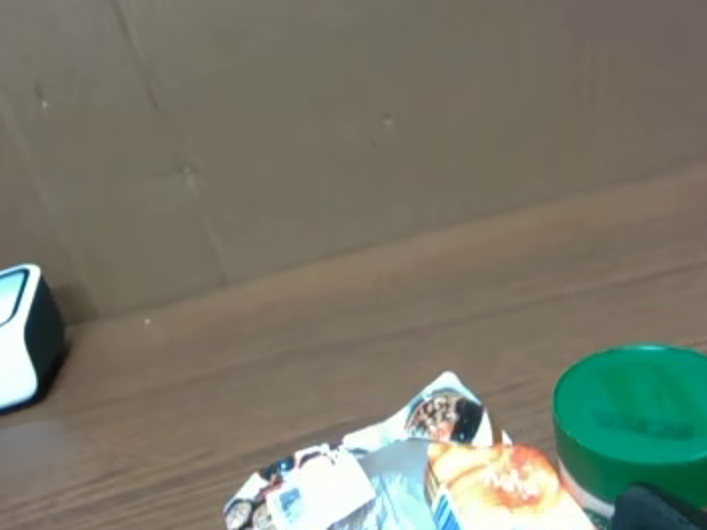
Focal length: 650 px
<question>I'm trying to figure out if the white barcode sticker at 328,488 or the green-lidded jar at 653,406 is closer to the camera. Which? Return JSON.</question>
<answer>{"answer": "green-lidded jar"}</answer>
<question>Please check if the white barcode sticker at 328,488's width goes beyond 2 centimetres. Return JSON.</question>
<answer>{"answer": true}</answer>
